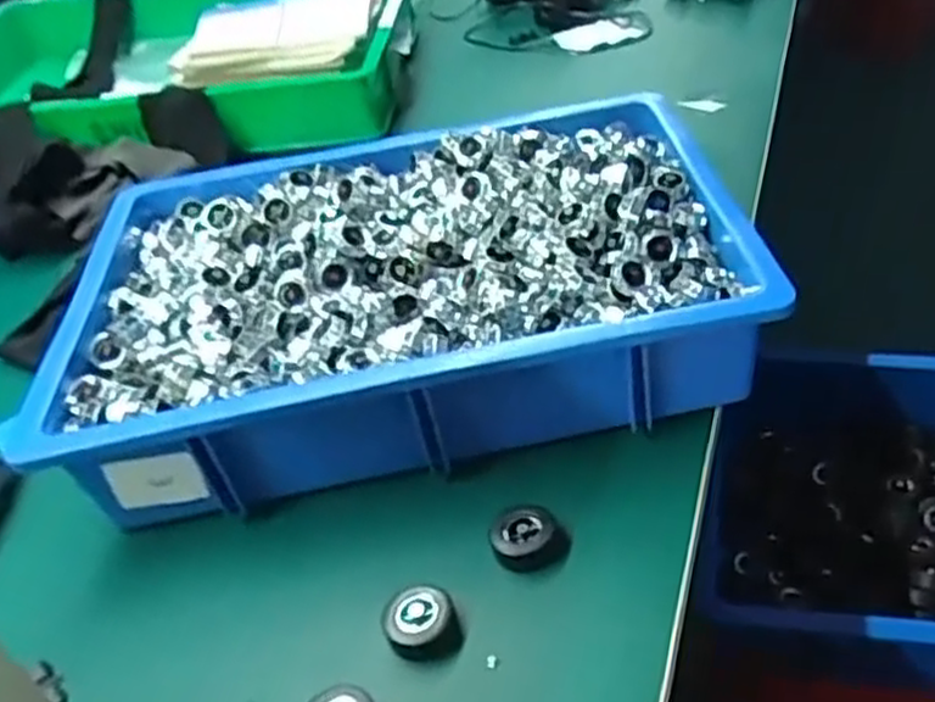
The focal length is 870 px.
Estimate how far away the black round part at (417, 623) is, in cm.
46.8
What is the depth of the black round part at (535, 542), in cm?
50.3
